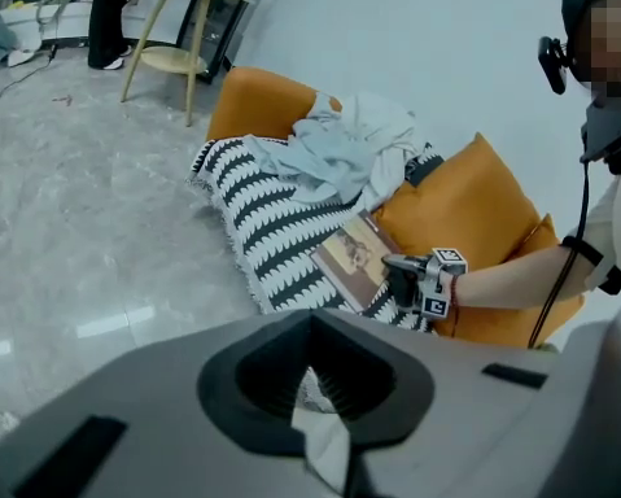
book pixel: (354, 260)
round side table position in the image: (167, 59)
